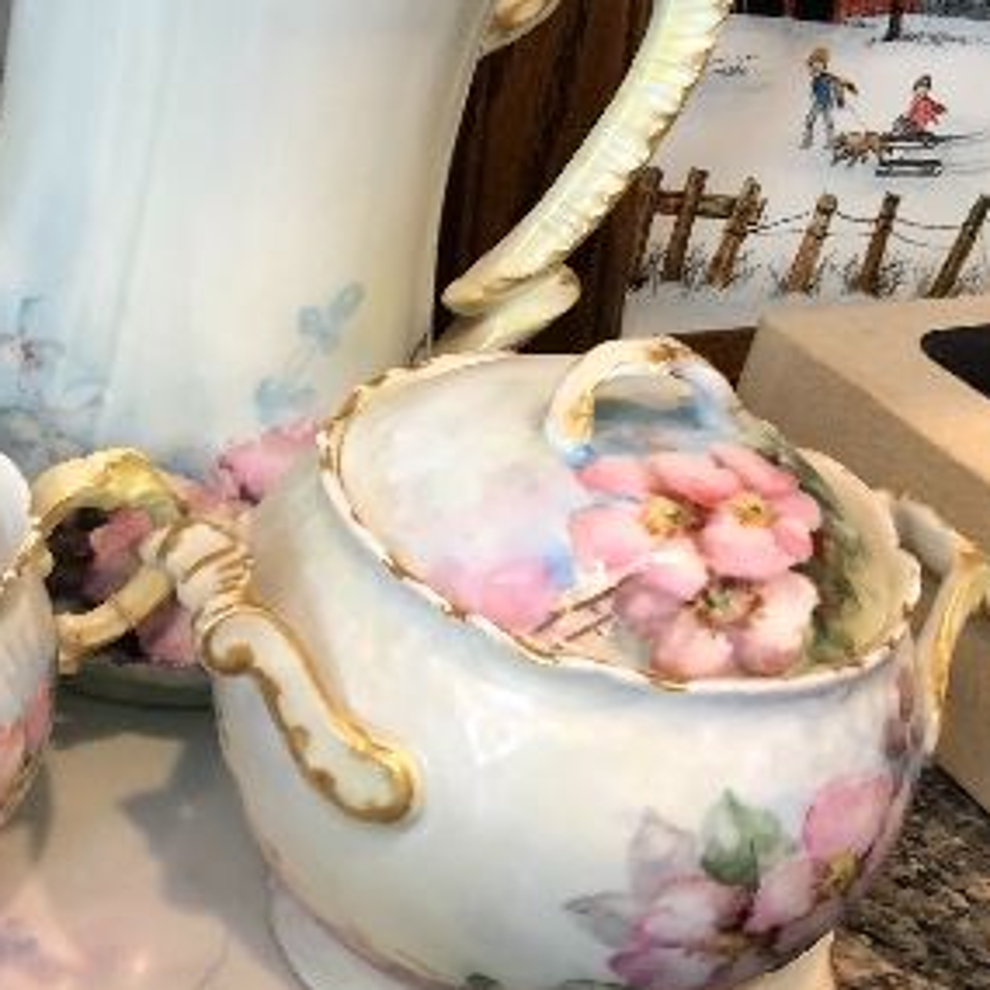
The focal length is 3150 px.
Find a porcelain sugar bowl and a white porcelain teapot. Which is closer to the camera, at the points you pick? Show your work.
Porcelain sugar bowl: at (571, 703), depth: about 57.1 cm
White porcelain teapot: at (210, 95), depth: about 65.0 cm
Comparison: 57.1 < 65.0
Closer to the camera: porcelain sugar bowl
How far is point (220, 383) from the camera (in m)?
0.677
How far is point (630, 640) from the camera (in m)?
0.577
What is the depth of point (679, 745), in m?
0.571
